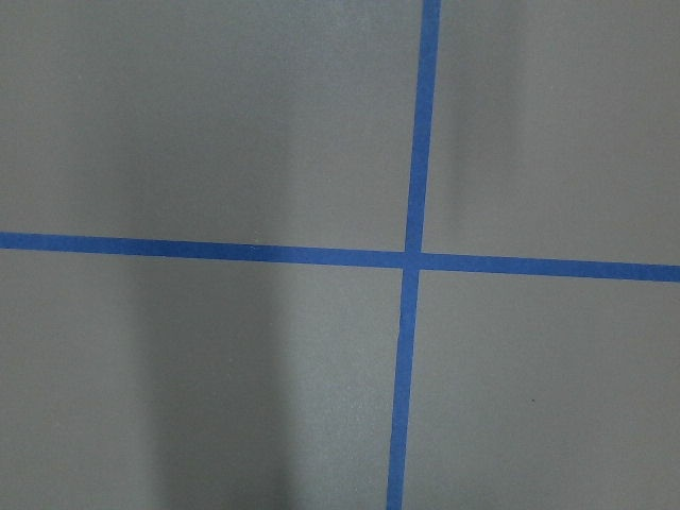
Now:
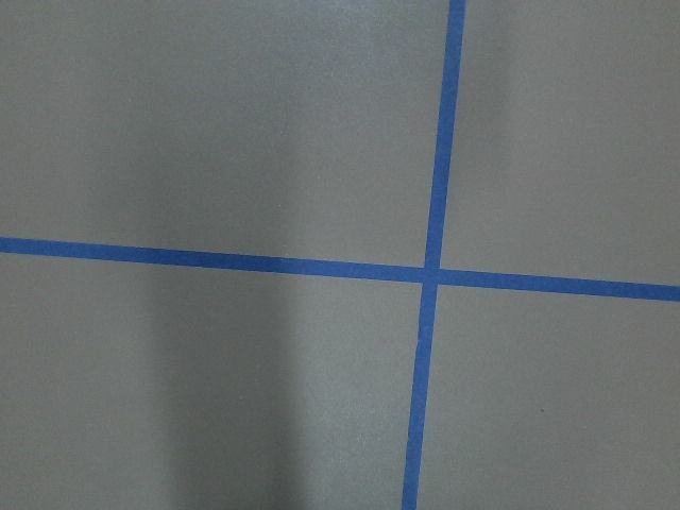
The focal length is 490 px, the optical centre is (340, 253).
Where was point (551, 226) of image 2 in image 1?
[541, 205]
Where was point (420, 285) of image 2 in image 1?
[400, 270]
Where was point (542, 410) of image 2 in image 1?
[533, 400]
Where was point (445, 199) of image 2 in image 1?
[426, 178]
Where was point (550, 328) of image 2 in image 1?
[541, 314]
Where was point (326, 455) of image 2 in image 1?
[307, 451]
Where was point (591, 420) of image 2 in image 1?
[585, 409]
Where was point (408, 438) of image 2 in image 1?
[392, 432]
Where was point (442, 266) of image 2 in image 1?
[424, 250]
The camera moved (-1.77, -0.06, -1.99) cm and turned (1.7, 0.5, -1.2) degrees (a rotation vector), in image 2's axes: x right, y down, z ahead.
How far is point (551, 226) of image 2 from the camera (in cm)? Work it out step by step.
In image 1: (541, 205)
Lens distortion: small
Without the rotation = (541, 205) rotated by (-1.7, -0.5, 1.2) degrees = (536, 224)
Parallax in x = 536 - 551 = -15 px
Pixels from centre = 536 - 340 = 196 px
Depth = (focal length * move right - pixels from centre * move ahead) / parallax = (490 * (-1.77) - 196 * (-1.99)) / (-15) = (-867.3 - (-390.04)) / (-15) = -477.26 / (-15) = 31.8 cm
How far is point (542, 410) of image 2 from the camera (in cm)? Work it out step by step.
In image 1: (533, 400)
Lens distortion: small
Without the rotation = (533, 400) rotated by (-1.7, -0.5, 1.2) degrees = (527, 419)
Parallax in x = 527 - 542 = -15 px
Pixels from centre = 527 - 340 = 187 px
Depth = (focal length * move right - pixels from centre * move ahead) / parallax = (490 * (-1.77) - 187 * (-1.99)) / (-15) = (-867.3 - (-372.13)) / (-15) = -495.17 / (-15) = 33.0 cm
